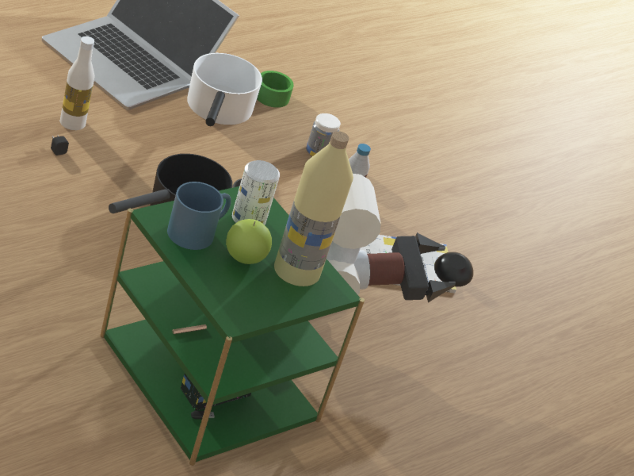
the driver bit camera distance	9.0 feet
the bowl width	0.3 feet
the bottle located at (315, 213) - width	0.3 feet
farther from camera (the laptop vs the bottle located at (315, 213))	the laptop
